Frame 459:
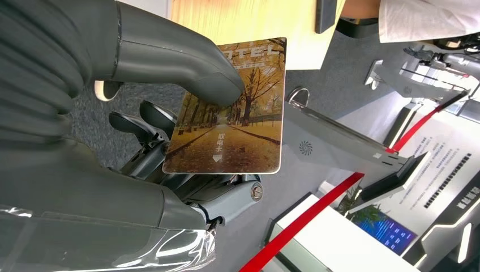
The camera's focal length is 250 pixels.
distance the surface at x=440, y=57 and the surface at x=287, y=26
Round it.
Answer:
It's about 1.8 m.
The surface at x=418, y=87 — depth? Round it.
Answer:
It's 3.2 m away.
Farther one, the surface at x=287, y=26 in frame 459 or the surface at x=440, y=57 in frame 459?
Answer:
My answer is the surface at x=440, y=57 in frame 459.
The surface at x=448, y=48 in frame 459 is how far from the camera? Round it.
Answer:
It's roughly 1.7 m from the lens.
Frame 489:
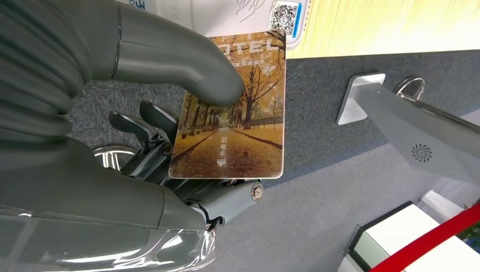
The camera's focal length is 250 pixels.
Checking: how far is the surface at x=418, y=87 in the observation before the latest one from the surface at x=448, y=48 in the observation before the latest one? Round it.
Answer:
It's about 1.7 m.
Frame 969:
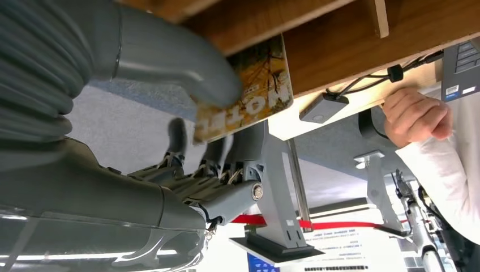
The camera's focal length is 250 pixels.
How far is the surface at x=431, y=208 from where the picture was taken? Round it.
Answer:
Estimated at 1.7 m.
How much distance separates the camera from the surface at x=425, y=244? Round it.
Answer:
Maybe 1.6 m.
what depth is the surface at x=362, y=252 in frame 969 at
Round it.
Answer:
About 7.6 m.
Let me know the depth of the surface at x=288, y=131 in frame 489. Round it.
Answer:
Its depth is about 1.5 m.
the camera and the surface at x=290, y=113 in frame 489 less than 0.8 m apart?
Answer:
No.
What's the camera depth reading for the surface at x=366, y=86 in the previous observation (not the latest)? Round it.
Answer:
1.6 m from the camera.
